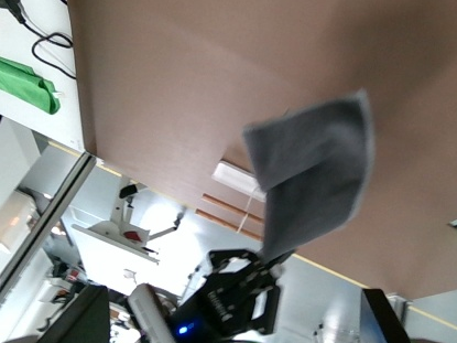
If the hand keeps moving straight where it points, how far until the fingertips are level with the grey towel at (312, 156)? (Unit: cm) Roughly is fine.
35
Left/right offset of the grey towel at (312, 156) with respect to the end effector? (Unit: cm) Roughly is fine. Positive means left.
-7
